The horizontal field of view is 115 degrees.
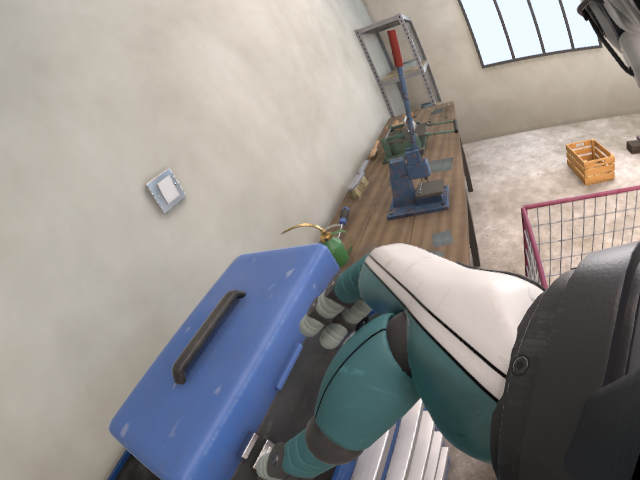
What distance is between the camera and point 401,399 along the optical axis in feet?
0.27

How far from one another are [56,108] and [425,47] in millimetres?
3489

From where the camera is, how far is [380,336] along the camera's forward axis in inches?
3.38

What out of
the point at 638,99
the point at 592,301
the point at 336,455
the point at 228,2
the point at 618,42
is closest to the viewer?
the point at 592,301

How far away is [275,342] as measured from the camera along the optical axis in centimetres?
36.2

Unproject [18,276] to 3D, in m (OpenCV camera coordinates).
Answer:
(-0.532, 0.064, 0.380)

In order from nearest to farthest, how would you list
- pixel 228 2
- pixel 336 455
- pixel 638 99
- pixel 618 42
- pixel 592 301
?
1. pixel 592 301
2. pixel 336 455
3. pixel 618 42
4. pixel 228 2
5. pixel 638 99

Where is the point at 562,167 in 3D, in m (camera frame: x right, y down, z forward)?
(2.125, -0.635, 2.177)

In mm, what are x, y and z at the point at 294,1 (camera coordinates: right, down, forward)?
(-142, -1327, 1424)

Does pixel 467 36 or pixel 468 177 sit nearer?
pixel 468 177

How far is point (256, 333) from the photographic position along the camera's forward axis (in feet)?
1.21

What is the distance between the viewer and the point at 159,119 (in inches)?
27.38

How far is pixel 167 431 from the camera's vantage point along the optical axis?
28.1cm

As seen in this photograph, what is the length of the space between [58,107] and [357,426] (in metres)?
0.75

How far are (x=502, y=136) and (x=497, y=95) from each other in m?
0.50

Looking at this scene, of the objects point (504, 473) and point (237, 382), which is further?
point (237, 382)

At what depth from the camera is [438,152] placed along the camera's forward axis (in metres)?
1.46

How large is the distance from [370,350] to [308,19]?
6.398ft

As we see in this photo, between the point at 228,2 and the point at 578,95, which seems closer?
the point at 228,2

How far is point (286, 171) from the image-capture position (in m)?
1.15

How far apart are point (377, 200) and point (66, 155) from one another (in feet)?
3.66

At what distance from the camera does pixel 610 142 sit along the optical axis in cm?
208.4

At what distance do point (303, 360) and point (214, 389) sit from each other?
12.8 centimetres
